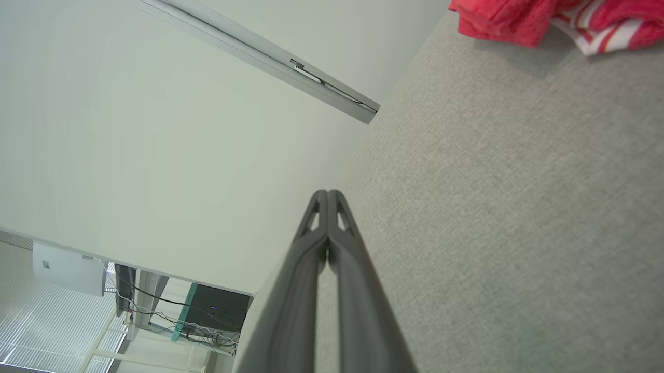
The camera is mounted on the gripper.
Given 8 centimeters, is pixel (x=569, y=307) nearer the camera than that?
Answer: No.
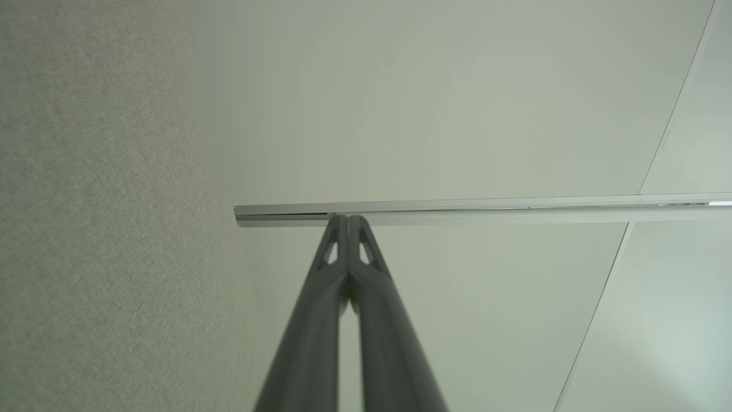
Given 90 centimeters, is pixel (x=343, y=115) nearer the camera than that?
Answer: Yes.
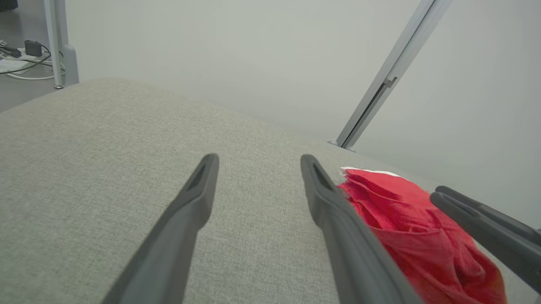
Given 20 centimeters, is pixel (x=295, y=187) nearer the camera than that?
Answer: No.
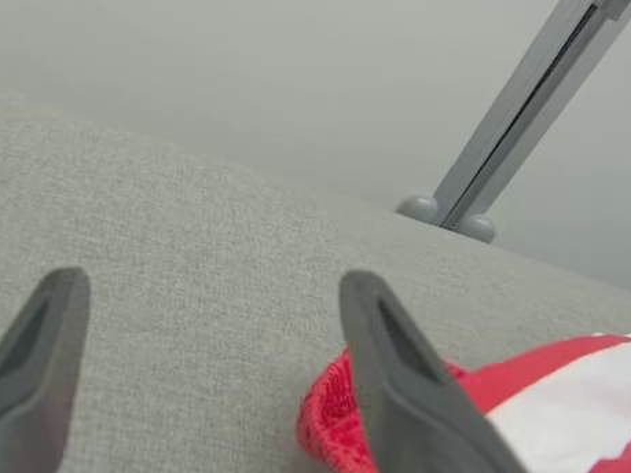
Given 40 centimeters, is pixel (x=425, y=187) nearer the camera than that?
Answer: No.
